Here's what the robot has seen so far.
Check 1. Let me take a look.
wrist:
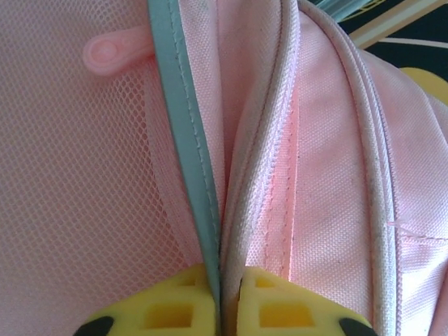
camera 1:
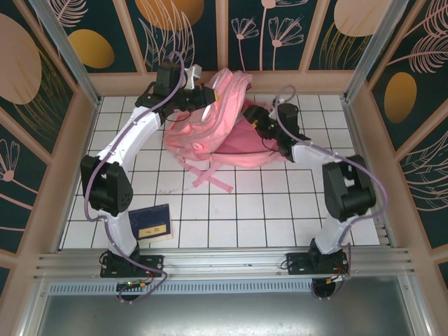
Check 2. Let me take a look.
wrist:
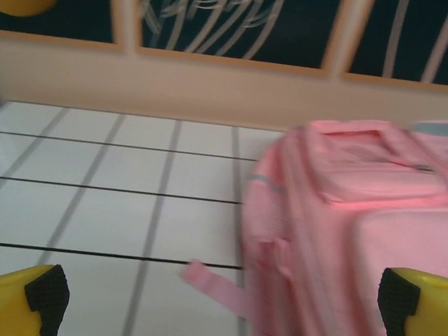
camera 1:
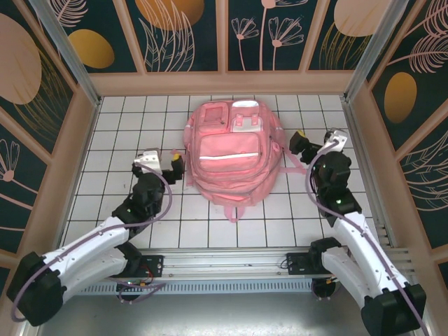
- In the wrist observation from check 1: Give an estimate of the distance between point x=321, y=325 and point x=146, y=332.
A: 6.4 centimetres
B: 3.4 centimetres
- B
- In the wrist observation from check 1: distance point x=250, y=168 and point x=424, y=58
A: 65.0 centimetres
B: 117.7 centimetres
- A
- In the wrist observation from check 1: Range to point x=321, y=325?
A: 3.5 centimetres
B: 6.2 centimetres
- B
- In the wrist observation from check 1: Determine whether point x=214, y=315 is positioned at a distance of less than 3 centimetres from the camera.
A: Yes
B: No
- B
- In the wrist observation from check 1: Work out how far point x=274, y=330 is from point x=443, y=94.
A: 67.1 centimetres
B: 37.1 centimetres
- A
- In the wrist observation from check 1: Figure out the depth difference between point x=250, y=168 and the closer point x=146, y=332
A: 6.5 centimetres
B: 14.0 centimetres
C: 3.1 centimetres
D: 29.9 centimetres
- C
